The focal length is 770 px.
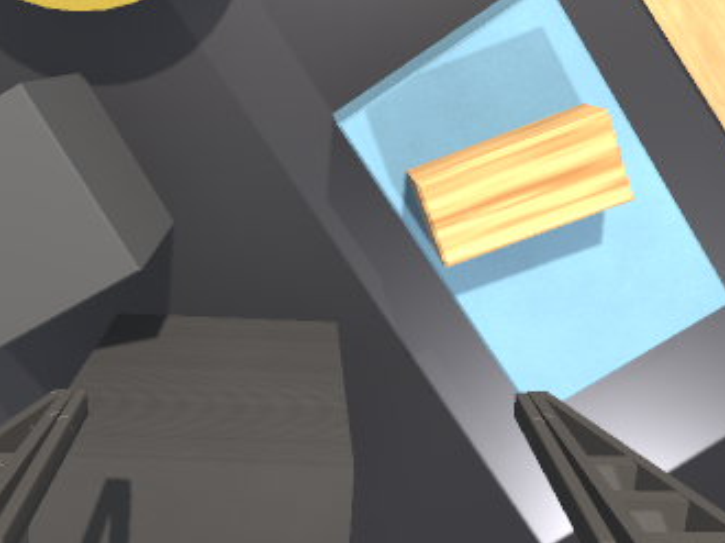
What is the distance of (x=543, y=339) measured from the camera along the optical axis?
22.6cm

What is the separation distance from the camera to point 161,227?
0.223 meters

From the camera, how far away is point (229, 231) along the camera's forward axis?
241 mm

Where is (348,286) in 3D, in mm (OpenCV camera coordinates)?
(-5, 5, 250)

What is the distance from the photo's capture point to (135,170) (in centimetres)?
22.5

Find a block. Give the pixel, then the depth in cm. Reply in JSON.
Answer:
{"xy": [521, 183], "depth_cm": 19.3}

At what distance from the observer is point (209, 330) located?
0.780 feet

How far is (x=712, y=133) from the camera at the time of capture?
244 millimetres

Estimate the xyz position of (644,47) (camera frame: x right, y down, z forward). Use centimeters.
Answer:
(8.4, -6.7, 23.4)

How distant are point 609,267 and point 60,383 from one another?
0.177 meters

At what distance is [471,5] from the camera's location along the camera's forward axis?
0.743 ft

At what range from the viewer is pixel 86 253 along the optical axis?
0.609ft

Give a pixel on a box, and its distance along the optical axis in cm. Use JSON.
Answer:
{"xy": [565, 275], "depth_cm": 22.1}
